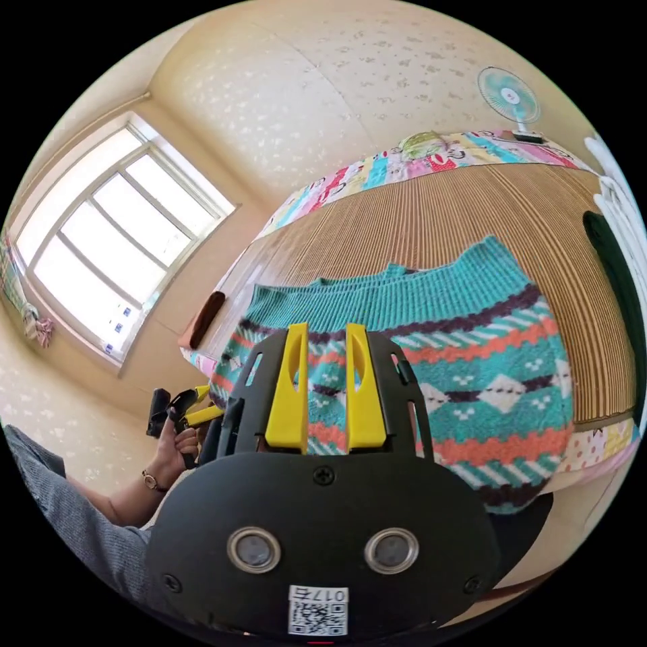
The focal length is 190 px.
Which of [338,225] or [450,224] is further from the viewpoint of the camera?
[338,225]

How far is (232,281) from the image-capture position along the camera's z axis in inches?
39.95

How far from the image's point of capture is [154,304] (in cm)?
115.9

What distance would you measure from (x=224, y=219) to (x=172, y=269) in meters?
0.703

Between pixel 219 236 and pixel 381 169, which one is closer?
pixel 381 169

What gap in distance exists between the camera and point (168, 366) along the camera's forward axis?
1.241 m

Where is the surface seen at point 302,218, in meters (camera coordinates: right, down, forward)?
(-0.115, -0.627, 0.959)

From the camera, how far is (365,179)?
848mm

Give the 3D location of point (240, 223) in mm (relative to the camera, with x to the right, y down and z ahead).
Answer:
(-827, -1069, 1638)

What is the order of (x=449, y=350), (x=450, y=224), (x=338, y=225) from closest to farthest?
(x=449, y=350) < (x=450, y=224) < (x=338, y=225)

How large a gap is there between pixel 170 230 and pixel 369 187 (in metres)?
1.756

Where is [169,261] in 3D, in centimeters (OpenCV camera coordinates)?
(-138.8, -61.6, 131.4)

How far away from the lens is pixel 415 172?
622 mm

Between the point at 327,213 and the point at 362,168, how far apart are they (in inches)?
26.46

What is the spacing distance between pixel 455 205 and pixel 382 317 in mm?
417

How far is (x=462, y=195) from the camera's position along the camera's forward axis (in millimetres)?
373

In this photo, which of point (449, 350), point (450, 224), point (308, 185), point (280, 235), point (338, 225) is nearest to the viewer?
point (449, 350)

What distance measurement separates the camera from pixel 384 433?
0.201 ft

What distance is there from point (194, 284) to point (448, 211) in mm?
1764

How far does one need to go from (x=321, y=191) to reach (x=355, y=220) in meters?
0.801

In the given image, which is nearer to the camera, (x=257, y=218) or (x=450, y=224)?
(x=450, y=224)

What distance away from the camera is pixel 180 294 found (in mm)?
1312

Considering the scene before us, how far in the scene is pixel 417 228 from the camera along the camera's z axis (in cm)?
40.5
